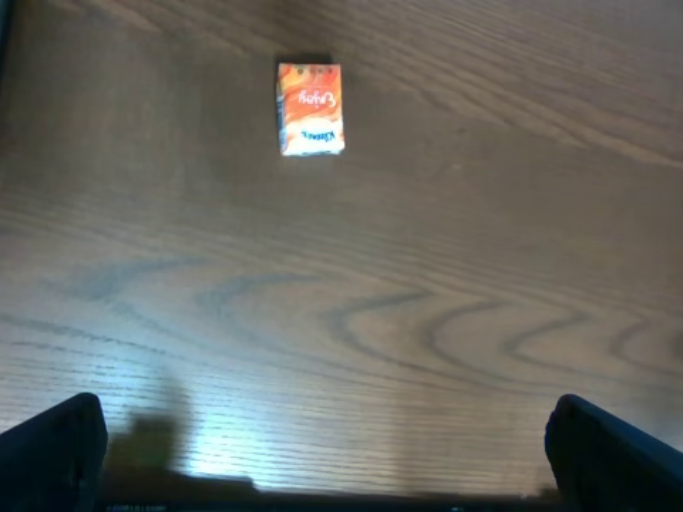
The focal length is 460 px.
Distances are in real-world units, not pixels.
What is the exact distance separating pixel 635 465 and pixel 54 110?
428 mm

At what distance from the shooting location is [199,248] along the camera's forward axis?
15.60 inches

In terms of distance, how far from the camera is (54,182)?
36.3 cm

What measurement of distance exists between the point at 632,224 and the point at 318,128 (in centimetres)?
38.3

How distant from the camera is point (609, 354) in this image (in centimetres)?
52.5

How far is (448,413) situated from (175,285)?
0.29 m

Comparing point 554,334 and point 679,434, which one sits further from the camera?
point 679,434

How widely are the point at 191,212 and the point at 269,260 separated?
80 mm

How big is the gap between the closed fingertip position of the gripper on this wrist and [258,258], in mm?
325

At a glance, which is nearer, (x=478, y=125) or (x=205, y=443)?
(x=205, y=443)

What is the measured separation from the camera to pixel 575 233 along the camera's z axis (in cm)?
51.0

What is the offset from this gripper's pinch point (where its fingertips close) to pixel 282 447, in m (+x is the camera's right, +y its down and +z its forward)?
(-0.050, 0.141, 0.324)

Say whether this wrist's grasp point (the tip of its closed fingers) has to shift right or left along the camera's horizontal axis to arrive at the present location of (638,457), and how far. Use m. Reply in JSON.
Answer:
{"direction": "right", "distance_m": 0.049}

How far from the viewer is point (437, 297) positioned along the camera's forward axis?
46.2 cm

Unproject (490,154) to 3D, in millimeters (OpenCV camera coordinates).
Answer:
(151, -104, 477)

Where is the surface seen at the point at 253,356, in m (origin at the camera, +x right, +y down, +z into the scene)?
(-0.079, 0.090, 0.411)

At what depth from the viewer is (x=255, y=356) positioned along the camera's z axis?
411 millimetres

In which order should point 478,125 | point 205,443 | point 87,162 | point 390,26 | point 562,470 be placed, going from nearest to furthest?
point 562,470 < point 87,162 < point 205,443 < point 390,26 < point 478,125

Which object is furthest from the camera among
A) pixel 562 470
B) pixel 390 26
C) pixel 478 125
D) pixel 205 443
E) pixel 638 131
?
pixel 638 131

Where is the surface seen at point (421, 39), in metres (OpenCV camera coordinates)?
(0.078, -0.212, 0.454)

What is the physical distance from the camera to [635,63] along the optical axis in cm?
53.0

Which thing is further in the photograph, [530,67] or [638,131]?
[638,131]

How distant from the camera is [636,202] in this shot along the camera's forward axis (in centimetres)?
53.4

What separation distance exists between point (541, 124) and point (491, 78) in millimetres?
74

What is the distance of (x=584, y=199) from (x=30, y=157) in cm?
53.6

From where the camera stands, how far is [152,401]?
386mm

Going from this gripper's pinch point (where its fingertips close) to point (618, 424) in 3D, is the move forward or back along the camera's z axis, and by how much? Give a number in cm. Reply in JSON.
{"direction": "back", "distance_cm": 1.7}
